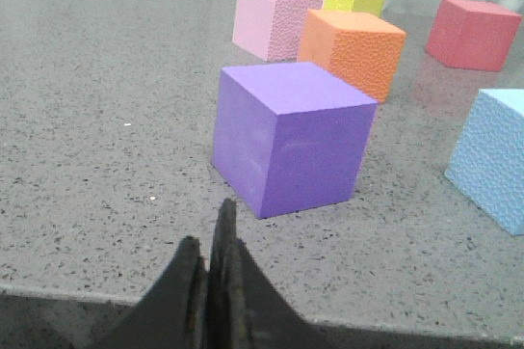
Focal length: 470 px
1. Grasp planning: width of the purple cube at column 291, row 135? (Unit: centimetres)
8.2cm
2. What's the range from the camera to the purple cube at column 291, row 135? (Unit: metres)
0.220m
